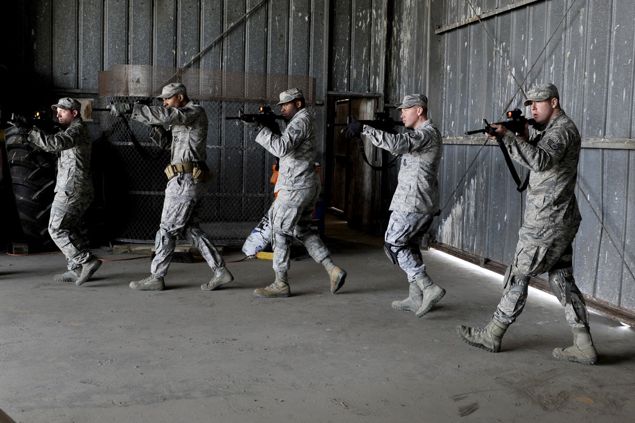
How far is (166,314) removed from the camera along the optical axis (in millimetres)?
5367

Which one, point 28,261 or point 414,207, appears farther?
point 28,261

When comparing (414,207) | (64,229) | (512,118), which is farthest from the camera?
(64,229)

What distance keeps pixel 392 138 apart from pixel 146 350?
2557 millimetres

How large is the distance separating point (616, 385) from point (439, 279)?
3.13 meters

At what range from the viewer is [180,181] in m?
6.06

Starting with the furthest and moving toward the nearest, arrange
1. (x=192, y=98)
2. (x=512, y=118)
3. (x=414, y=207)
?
1. (x=192, y=98)
2. (x=414, y=207)
3. (x=512, y=118)

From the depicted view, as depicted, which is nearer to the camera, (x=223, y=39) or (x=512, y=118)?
(x=512, y=118)

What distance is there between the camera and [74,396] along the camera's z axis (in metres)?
3.62

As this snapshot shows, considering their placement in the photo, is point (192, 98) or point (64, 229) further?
point (192, 98)

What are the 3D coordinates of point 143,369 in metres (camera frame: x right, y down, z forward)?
(-1.15, 1.04, 4.07)

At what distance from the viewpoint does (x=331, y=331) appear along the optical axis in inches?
197

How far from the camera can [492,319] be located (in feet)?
15.1

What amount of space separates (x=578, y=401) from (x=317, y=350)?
5.79 ft

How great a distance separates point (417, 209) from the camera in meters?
5.34

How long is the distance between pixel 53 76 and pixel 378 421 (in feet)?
25.3

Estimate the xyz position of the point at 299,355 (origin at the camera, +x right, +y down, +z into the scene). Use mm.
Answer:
(-130, 1027, 4430)

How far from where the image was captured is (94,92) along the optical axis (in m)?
9.22

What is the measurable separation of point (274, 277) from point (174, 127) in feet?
6.55

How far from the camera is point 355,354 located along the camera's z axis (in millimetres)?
4473

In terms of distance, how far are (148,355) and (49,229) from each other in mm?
2623

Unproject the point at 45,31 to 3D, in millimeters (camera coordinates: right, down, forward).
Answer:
(-3950, -2609, 8984)

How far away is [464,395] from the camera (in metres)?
3.79
